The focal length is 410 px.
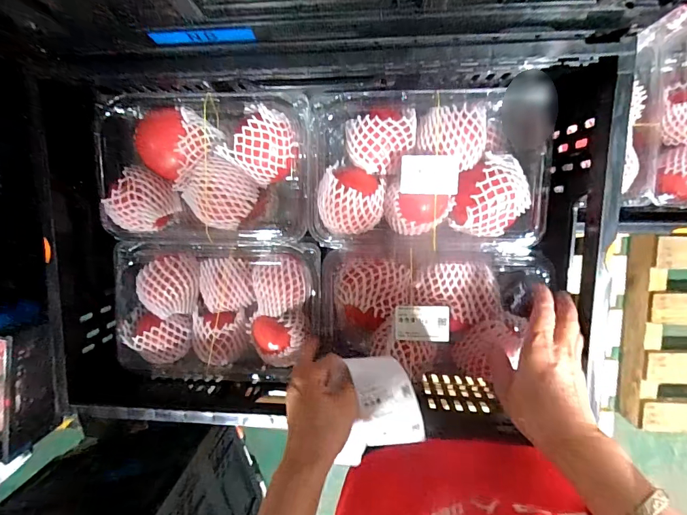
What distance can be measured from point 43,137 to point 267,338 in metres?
0.336

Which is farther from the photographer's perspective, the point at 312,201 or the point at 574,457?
the point at 312,201

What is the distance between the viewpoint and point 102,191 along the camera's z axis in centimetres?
47.5

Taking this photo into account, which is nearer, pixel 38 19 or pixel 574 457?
pixel 574 457

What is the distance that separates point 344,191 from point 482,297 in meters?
0.201

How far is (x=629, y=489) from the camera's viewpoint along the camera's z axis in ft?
0.987

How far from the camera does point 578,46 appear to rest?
38.9 cm

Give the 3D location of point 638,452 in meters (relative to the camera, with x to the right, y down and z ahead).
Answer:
(0.816, 0.545, 1.193)

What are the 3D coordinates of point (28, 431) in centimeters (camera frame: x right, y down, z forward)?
(-97.8, 54.1, 118.7)

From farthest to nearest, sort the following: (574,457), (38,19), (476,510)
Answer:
(476,510) → (38,19) → (574,457)

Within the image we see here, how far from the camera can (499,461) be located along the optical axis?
1.803 feet

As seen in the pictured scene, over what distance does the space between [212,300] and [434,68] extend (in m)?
0.369

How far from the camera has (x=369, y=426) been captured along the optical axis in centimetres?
42.3

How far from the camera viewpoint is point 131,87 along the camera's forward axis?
0.441 m

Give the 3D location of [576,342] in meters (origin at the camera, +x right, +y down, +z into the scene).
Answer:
(0.217, 0.081, 0.399)

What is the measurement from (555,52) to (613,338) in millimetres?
945

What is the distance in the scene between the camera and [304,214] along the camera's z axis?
0.497 m

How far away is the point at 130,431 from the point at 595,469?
128.2 cm

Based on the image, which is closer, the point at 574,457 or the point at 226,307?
the point at 574,457

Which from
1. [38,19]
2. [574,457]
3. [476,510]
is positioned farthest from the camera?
[476,510]

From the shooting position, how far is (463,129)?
45.7 cm

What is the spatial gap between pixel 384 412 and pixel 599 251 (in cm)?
26.0

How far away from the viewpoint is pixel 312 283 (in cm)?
50.7
